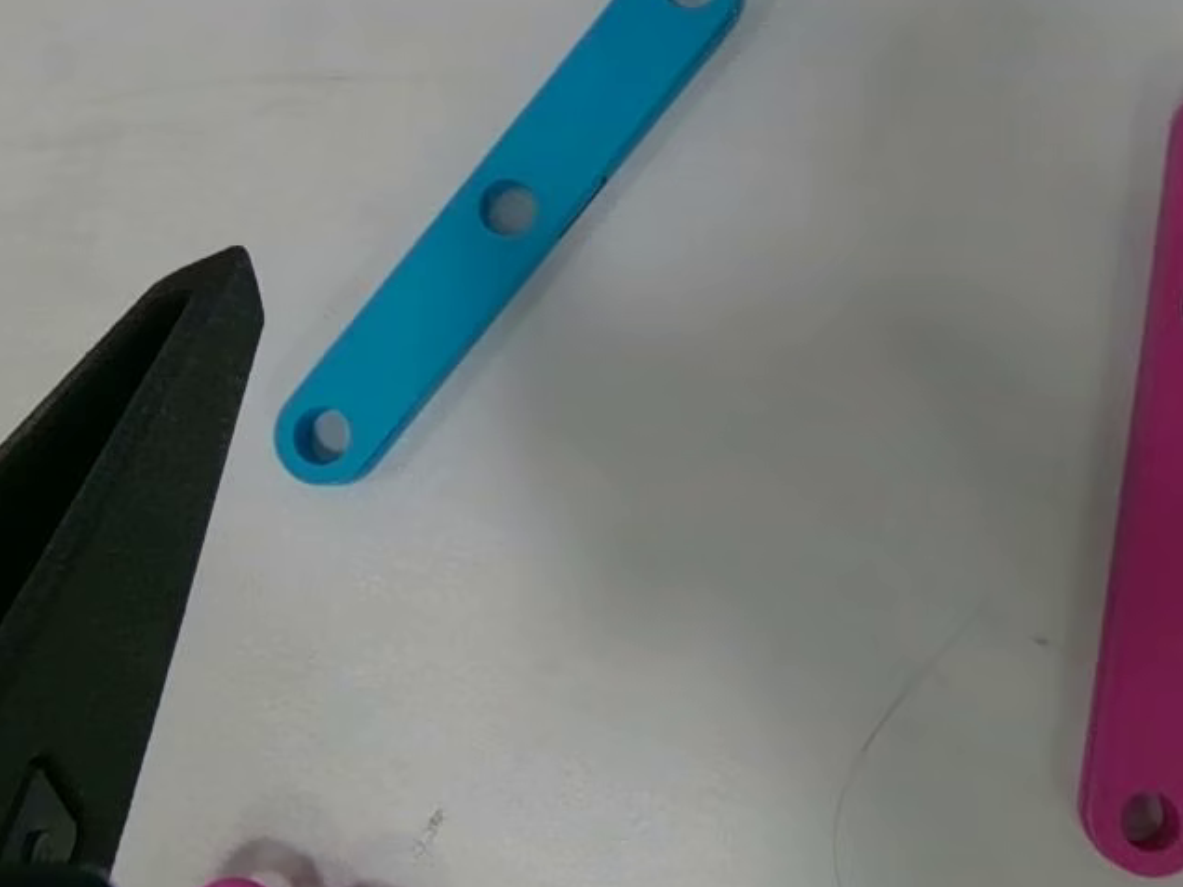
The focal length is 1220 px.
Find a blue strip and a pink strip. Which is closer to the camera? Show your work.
Blue strip: at (633, 62), depth: about 21.2 cm
Pink strip: at (1154, 735), depth: about 18.7 cm
Comparison: 18.7 < 21.2
Closer to the camera: pink strip
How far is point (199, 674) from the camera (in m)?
0.212
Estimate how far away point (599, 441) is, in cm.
21.0
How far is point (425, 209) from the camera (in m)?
0.219
